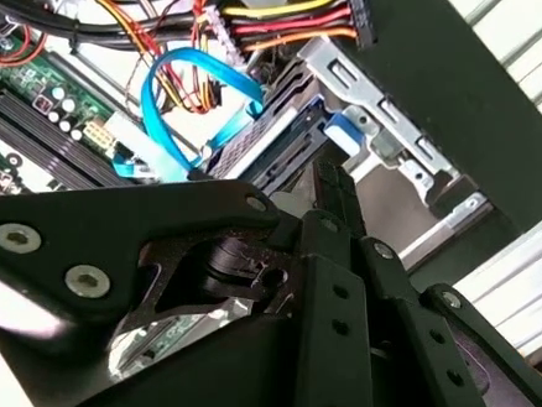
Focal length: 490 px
**Question:** Range to the spot at [432, 236]?
1) 21.3cm 2) 3.9cm 3) 12.1cm 4) 6.9cm
**Answer:** 1

**Question:** Distance from the disk located at [272, 141] to the spot at [432, 236]?
1) 4.9cm 2) 8.2cm 3) 13.9cm 4) 2.9cm
**Answer:** 2

**Question:** Relative to the black power connector located at [353, 1], how far back does the disk located at [272, 141] sit?
1) 13.9cm 2) 3.0cm 3) 6.5cm
**Answer:** 3

**Question:** What distance is the spot at [157, 312] from the camera at?
1) 14.9cm 2) 10.1cm
**Answer:** 2

**Question:** Estimate how far from the lens the spot at [26, 229] is.
1) 3.7cm 2) 7.6cm 3) 1.8cm
**Answer:** 2

**Question:** Say how much deeper the spot at [401, 205] sits than the spot at [316, 178].
1) 5.0cm 2) 13.2cm 3) 8.1cm
**Answer:** 2

